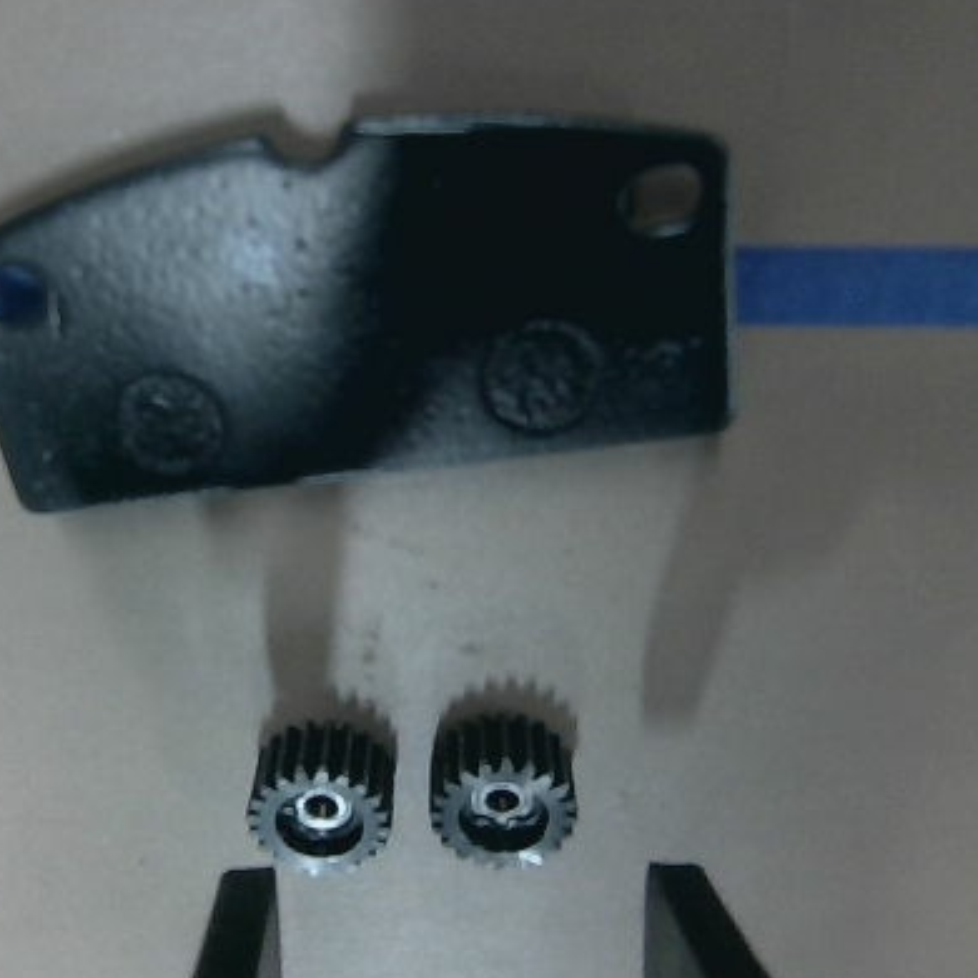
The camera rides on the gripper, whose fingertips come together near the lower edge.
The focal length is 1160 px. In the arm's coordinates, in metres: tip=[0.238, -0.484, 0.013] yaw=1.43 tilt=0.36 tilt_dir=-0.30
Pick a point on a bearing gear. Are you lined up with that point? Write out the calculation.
Bearing gear: pixel (322, 786)
Spot straight below the gripper: (459, 851)
Gap right in the image ≈ -0.020 m
Gap up in the image ≈ 0.013 m
Image right, in the arm's axes = (cos(yaw), sin(yaw)) = (cos(1.43), sin(1.43)) = (0.140, 0.990)
Image up, in the arm's axes = (-sin(yaw), cos(yaw)) = (-0.990, 0.140)
Move = gap right × image right + gap up × image up = -0.020 × (0.140, 0.990) + 0.013 × (-0.990, 0.140) = (-0.016, -0.018) m
New position = tip + move = (0.238, -0.484) + (-0.016, -0.018) = (0.222, -0.502) m
Distance to move = √((-0.016)² + (-0.018)²) = 0.024 m
Lined up (within 0.02 m)? 0.024 ≥ 0.02, so no
